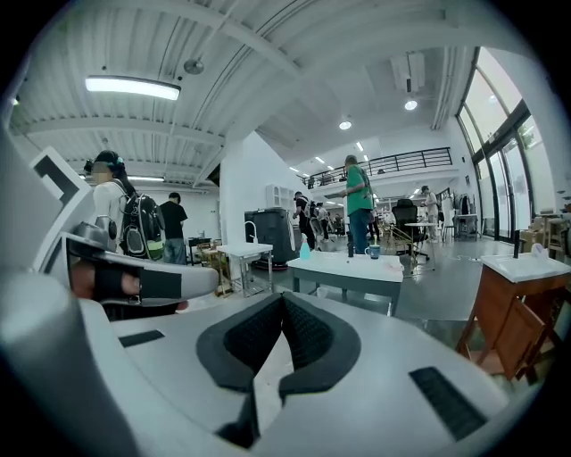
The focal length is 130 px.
Input: What's the camera's distance to the spot at pixel x=343, y=297? (in m)
Output: The spot at pixel x=343, y=297 sits about 0.87 metres away.
Input: For this image, determine the depth of the spot at pixel x=384, y=173. (in m)
Output: 4.79 metres or so.
Input: Give the depth of the spot at pixel x=211, y=133 relative to the camera. (in m)
Output: 2.10 metres, roughly.
Input: i need the depth for the spot at pixel x=282, y=209
(in m)
Output: 2.21 metres from the camera.
